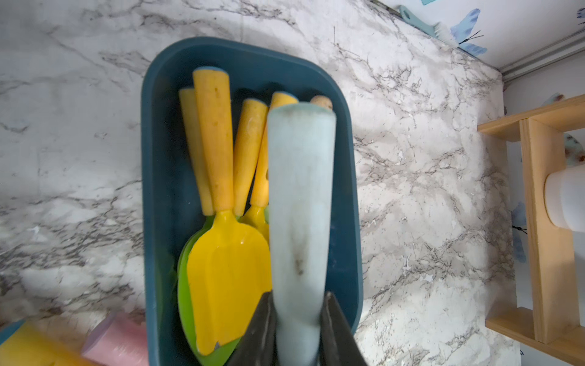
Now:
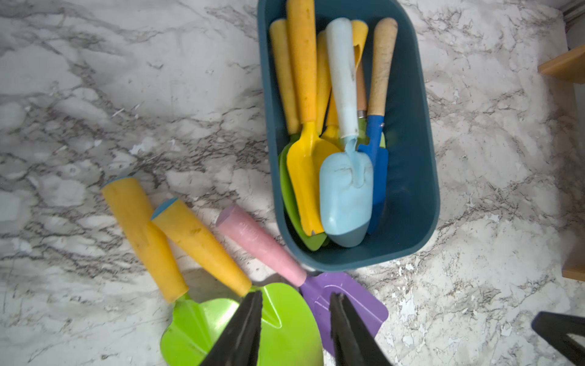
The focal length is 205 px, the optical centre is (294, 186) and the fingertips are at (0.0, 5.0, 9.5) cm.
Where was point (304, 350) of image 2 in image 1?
out of view
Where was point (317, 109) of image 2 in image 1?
[235, 193]
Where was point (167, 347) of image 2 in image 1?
out of view
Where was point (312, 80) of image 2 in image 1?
[225, 165]
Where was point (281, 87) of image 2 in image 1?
[193, 164]
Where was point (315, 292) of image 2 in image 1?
out of view
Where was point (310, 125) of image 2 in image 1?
[224, 214]
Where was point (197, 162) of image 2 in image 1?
[72, 254]
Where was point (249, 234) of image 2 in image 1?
[129, 359]
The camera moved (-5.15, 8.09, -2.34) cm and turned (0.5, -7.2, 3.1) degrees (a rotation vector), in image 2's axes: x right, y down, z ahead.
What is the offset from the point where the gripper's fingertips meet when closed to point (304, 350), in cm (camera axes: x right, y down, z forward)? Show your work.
Same point in image 1: out of view, so can't triangulate
Depth ~ 19.8 cm
Right of the camera ~ 0.9 cm
Down from the camera ~ 14.8 cm
From the fingertips = (right, down, depth) - fingertips = (0.9, 14.8, 19.8) - (0.0, 5.0, 9.5) = (0.9, 9.8, 10.3) cm
Between the fingers? no
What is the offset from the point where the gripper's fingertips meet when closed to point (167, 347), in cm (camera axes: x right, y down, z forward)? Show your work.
Same point in image 1: out of view, so can't triangulate
Depth ~ 16.1 cm
Right of the camera ~ -10.0 cm
Down from the camera ~ 11.9 cm
From the fingertips = (right, down, depth) - fingertips = (-10.0, 11.9, 16.1) - (0.0, 5.0, 9.5) = (-10.0, 6.9, 6.6) cm
Between the fingers? no
